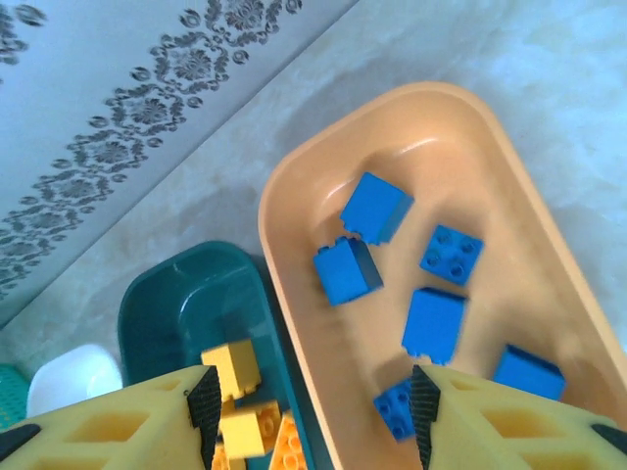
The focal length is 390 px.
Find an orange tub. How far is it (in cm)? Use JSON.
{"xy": [429, 137], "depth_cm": 27.5}
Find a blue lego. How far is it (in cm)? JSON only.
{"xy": [377, 206], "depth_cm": 26.4}
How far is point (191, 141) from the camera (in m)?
0.389
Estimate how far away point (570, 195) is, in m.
0.241
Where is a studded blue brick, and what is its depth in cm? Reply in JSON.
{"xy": [523, 371], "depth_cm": 21.6}
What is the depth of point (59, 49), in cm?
25.0
